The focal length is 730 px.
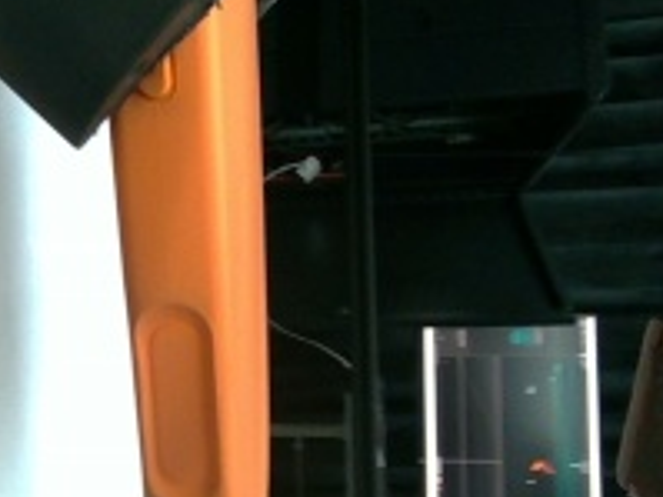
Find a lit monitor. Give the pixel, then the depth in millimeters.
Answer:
(511,465), 1466 millimeters

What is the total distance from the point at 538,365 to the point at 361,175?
0.557 m

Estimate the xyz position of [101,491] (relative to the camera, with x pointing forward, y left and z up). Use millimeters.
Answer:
(239, 80, -85)

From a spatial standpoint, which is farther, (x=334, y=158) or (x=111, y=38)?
(x=334, y=158)

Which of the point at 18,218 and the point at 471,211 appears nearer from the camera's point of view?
the point at 18,218

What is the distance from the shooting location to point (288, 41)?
4.647ft

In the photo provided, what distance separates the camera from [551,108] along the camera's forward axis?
1.359 metres

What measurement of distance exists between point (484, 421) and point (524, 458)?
10.0 centimetres

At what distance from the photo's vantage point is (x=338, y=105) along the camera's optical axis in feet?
4.539

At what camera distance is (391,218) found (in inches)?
64.89

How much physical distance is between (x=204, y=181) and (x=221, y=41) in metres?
0.014

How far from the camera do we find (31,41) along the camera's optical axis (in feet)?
0.190

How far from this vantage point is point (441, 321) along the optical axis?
1.466 m

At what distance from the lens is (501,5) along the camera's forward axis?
1.316 m

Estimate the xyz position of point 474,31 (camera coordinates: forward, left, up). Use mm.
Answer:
(1316, -235, 368)

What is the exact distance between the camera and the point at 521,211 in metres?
1.660

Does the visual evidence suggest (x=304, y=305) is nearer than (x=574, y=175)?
Yes

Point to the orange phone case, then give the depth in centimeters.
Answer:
(201, 381), 7.8 centimeters
